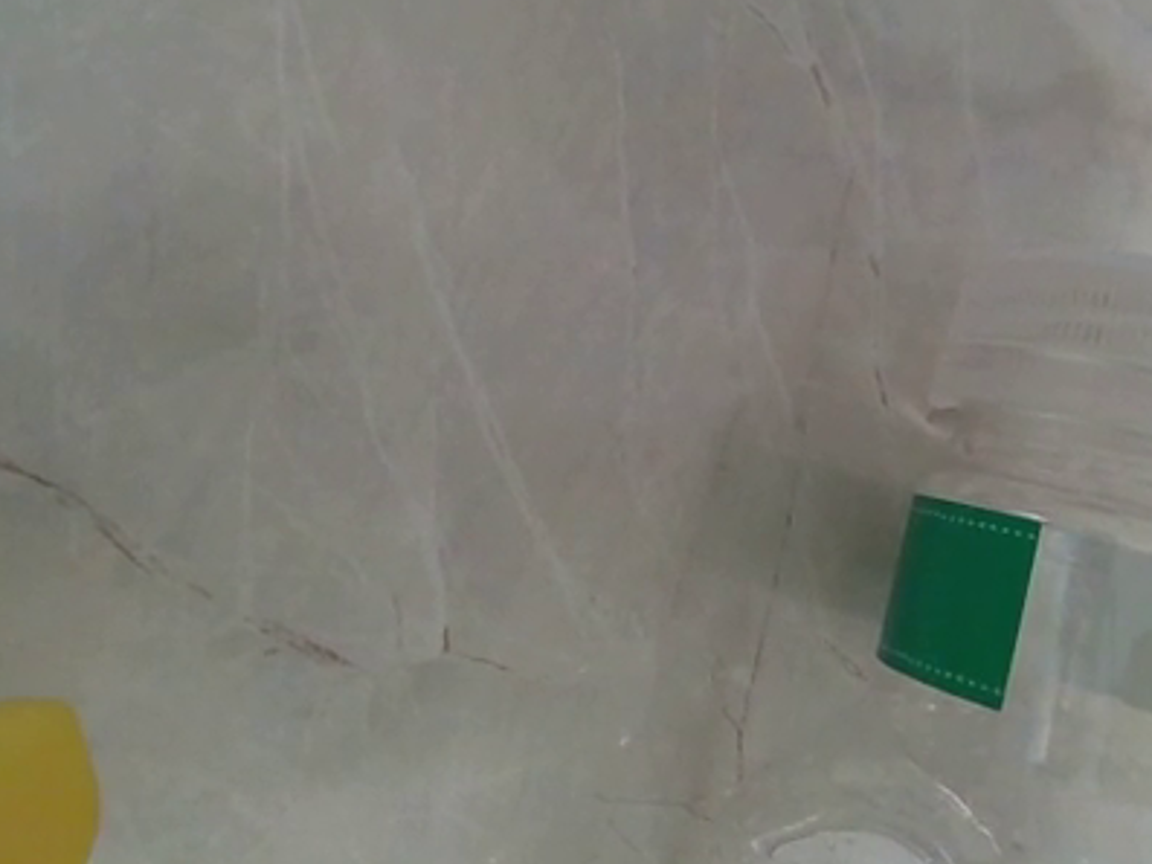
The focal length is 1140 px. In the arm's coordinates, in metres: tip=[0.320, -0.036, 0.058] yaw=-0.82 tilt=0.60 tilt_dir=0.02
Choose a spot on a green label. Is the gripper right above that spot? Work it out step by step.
Green label: pixel (961, 601)
Where the gripper would land: (512, 635)
Error right in the image: about 0.038 m
Error up in the image: about 0.007 m
Image right, in the arm's axes = (cos(yaw), sin(yaw)) = (cos(-0.82), sin(-0.82)) = (0.682, -0.731)
Image up, in the arm's axes = (-sin(yaw), cos(yaw)) = (0.731, 0.682)
Move = error right * image right + error up * image up = 0.038 * (0.682, -0.731) + 0.007 * (0.731, 0.682) = (0.031, -0.023) m
Target = tip + move = (0.320, -0.036) + (0.031, -0.023) = (0.351, -0.059) m
Length of the move = sqrt(0.031^2 + (-0.023)^2) = 0.039 m
Lined up (within 0.02 m)? 0.039 >= 0.02, so no
